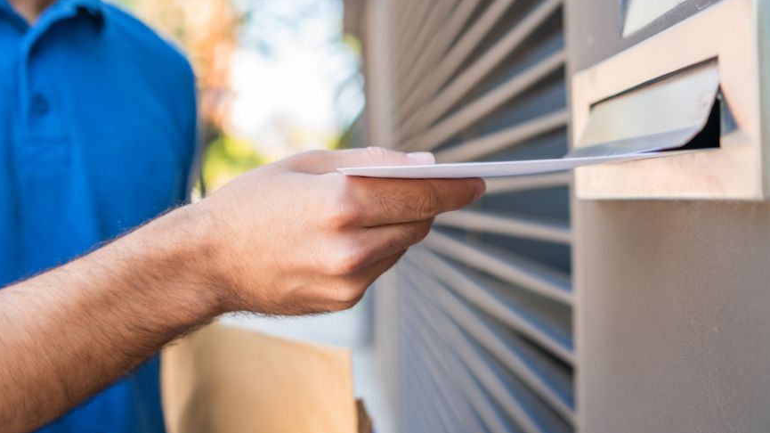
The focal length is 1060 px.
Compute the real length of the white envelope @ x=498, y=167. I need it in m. About 0.203 m, I think.
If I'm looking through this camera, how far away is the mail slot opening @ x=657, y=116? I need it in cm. The depth is 63.0 cm.
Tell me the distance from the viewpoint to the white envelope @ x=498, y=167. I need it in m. I'd say 0.591 m.
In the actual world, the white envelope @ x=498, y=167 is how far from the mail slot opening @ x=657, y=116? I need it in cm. Estimated: 11.3 cm.
